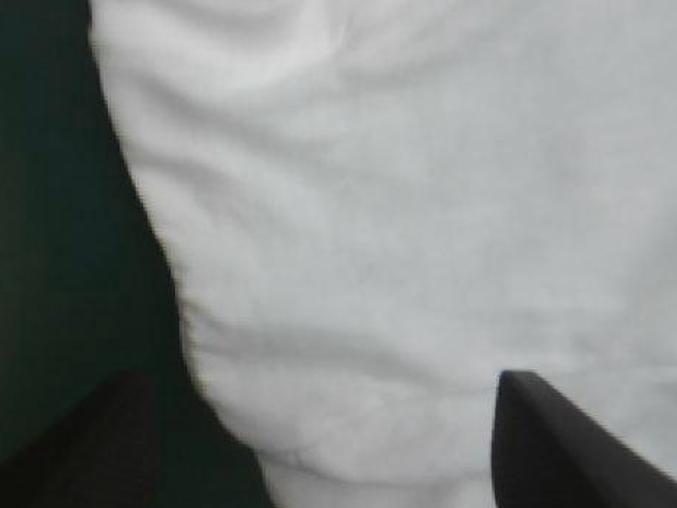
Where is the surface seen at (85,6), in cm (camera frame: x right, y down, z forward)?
(-6.3, -6.2, 17.8)

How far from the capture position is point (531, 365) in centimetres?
19.6

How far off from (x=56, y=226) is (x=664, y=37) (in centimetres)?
17.0

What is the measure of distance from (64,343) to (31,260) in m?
0.02

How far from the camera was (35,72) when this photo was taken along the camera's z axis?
0.18 metres

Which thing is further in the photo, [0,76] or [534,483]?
[0,76]

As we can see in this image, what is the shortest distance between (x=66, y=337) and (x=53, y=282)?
0.01m

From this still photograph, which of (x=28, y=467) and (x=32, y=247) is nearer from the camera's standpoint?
(x=28, y=467)

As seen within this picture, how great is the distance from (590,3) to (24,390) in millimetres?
180

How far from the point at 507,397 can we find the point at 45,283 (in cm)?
12.4

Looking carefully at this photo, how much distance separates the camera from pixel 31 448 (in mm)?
91

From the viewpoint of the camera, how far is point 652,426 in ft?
0.67

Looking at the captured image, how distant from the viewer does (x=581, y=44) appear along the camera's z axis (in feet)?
0.64

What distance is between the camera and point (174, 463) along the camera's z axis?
19.2cm

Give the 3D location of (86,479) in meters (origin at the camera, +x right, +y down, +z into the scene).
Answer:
(-0.031, 0.028, 0.089)

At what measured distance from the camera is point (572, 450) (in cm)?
9.2

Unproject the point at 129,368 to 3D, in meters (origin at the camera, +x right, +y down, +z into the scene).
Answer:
(-0.055, 0.030, 0.189)

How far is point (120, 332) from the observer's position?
0.19 meters

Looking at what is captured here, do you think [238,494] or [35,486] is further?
[238,494]

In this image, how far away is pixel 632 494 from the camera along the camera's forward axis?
0.08 meters
